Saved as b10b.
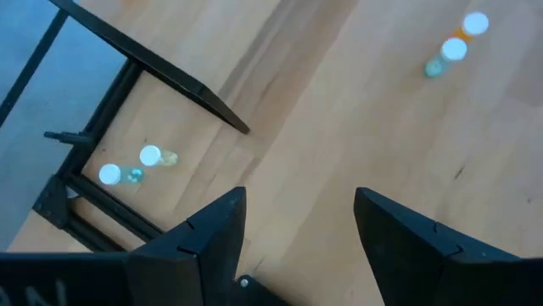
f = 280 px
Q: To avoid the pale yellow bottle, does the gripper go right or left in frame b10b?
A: right
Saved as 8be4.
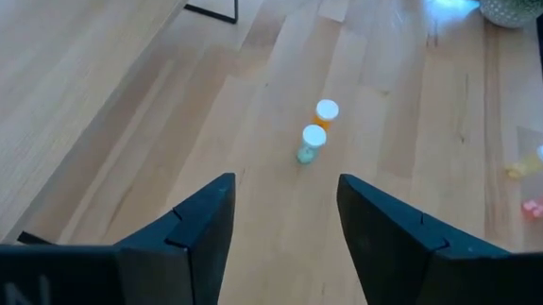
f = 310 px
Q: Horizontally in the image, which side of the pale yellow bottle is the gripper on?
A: left
